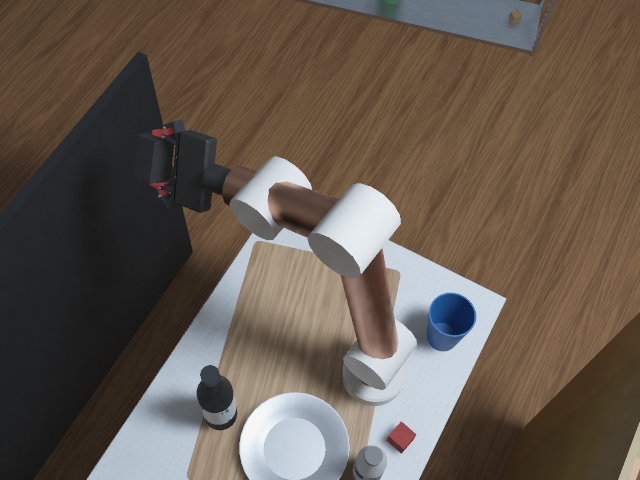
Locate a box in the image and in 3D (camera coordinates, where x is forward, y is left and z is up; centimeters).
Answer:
(153, 158), at (135.5, 27.5, 13.4)

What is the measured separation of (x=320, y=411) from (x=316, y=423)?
23 millimetres

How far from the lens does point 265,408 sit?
58.16 inches

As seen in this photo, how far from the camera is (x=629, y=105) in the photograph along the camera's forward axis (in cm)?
262.4

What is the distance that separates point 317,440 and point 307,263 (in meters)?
0.353

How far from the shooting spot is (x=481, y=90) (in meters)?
2.632

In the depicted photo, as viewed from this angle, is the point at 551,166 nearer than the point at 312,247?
No

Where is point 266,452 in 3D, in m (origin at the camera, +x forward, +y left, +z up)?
(1.456, 0.095, -0.377)

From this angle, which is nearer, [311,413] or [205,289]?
[311,413]

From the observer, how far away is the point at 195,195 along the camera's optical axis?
133.8cm

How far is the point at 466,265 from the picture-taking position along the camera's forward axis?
7.693 feet

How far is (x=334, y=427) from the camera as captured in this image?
146.9 cm

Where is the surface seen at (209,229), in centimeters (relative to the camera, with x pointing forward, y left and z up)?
(237.0, 31.9, 3.0)

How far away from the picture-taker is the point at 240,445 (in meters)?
1.442

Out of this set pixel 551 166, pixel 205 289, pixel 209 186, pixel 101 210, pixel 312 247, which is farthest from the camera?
pixel 551 166

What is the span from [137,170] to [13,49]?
1.519m

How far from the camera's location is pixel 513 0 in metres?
2.790

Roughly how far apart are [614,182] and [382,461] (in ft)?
4.871
